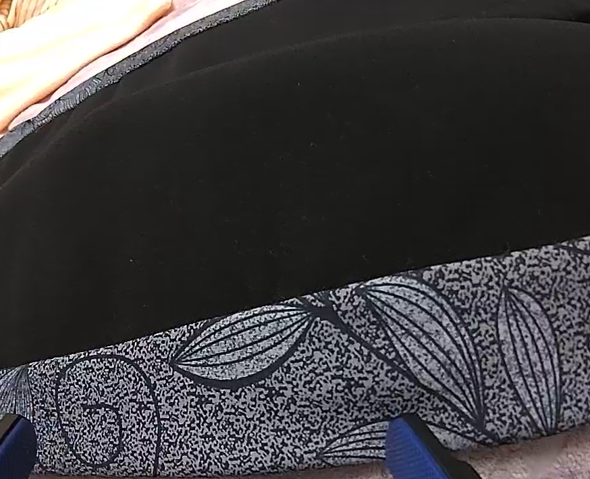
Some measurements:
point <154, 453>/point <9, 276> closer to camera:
point <154, 453>
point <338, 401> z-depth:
13.9 cm
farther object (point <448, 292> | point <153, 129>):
point <153, 129>
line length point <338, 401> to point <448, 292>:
5.4 cm
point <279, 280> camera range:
16.0 cm
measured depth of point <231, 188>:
17.9 cm
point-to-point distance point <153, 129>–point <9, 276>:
12.5 cm
